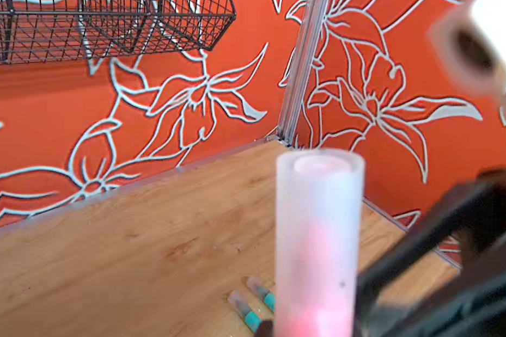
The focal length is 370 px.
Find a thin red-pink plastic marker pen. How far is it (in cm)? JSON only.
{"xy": [318, 177], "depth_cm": 6.0}
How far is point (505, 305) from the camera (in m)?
0.109
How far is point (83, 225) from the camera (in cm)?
53.0
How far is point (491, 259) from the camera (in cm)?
11.5
